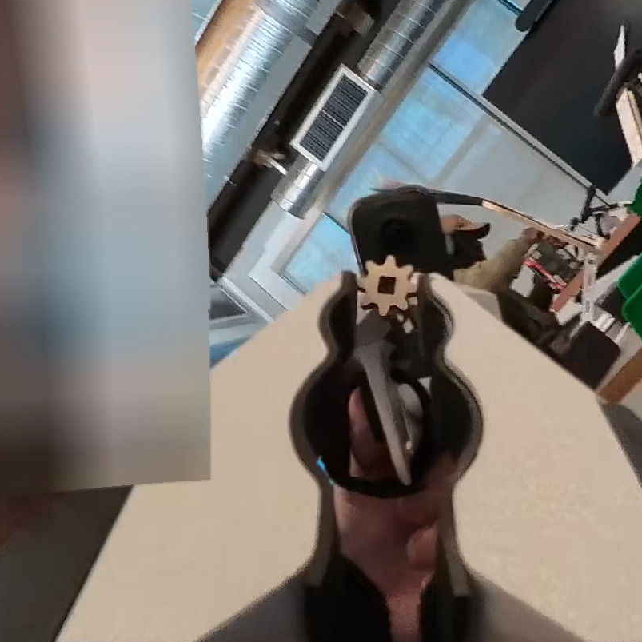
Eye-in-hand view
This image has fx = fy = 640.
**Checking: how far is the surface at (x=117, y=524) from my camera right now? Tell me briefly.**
7.9 centimetres from the camera.

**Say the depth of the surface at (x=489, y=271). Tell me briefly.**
Looks like 209.4 centimetres.

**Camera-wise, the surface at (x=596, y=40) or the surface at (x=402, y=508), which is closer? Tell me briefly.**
The surface at (x=402, y=508) is nearer.

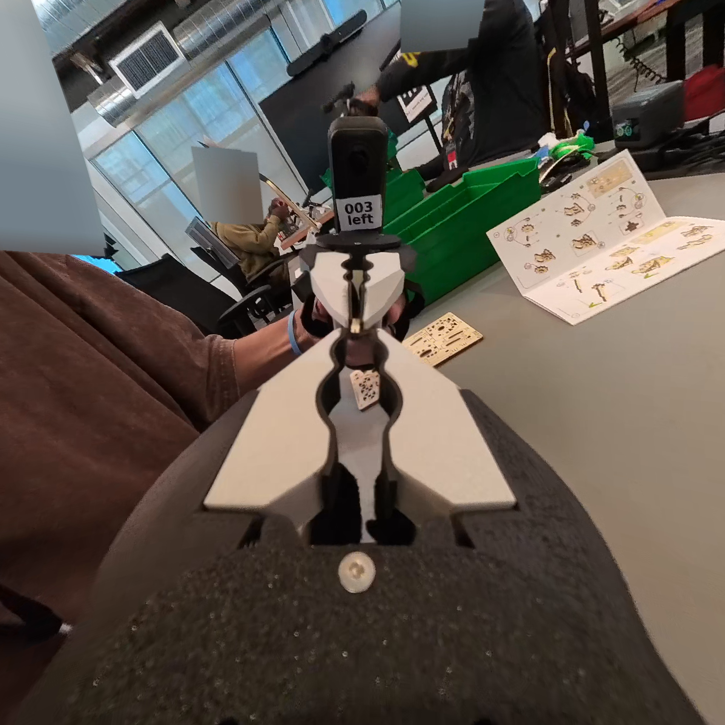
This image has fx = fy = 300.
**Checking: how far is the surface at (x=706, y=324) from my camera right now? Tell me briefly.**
22.2 centimetres from the camera.

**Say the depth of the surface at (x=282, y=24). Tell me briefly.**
Looks like 383.9 centimetres.

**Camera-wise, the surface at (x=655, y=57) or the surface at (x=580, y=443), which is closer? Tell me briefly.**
The surface at (x=580, y=443) is nearer.

